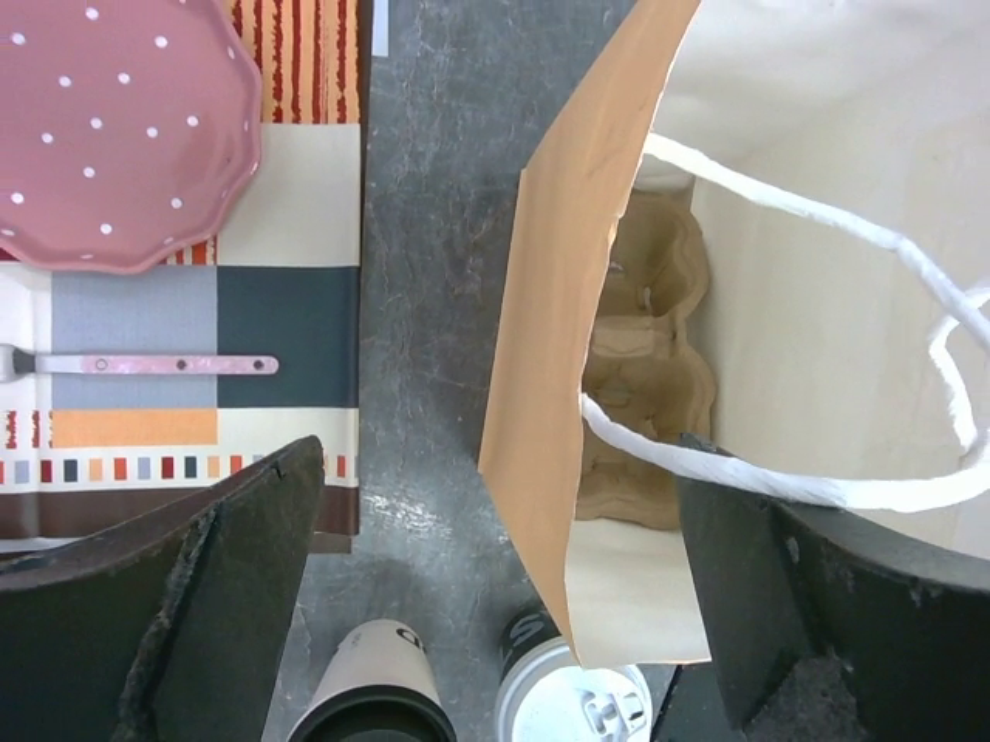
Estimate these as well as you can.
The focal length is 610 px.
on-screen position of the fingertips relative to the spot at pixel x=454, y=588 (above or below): above
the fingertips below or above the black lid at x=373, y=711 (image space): above
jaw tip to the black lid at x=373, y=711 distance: 21.5 cm
